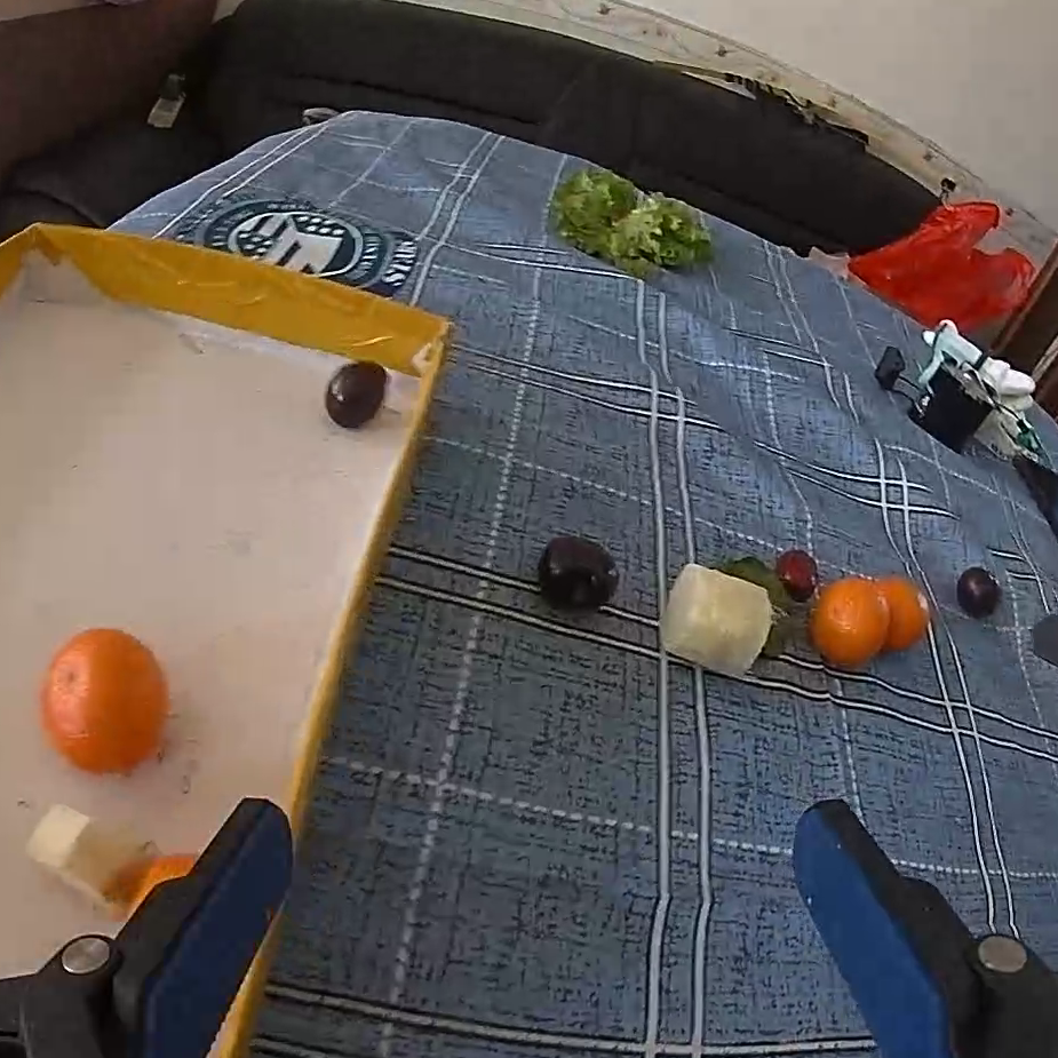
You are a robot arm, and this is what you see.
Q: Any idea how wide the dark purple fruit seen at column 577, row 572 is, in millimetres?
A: Approximately 28 mm.
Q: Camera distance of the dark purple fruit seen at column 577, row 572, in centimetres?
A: Close to 24.5 cm.
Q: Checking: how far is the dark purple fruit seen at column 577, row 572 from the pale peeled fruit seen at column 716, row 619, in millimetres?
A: Best guess: 51 mm.
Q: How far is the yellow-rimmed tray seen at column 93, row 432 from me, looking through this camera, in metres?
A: The camera is 0.227 m from the yellow-rimmed tray seen at column 93, row 432.
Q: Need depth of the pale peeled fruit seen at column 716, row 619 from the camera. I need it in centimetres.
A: Close to 24.0 cm.
